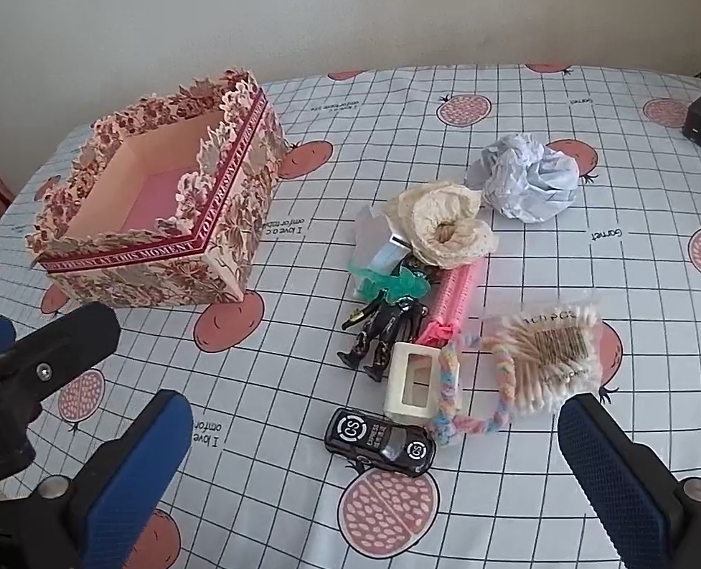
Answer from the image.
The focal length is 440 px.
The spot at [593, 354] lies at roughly 25 cm from the camera.
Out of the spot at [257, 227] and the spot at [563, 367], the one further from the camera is the spot at [257, 227].
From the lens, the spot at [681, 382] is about 25 cm away.
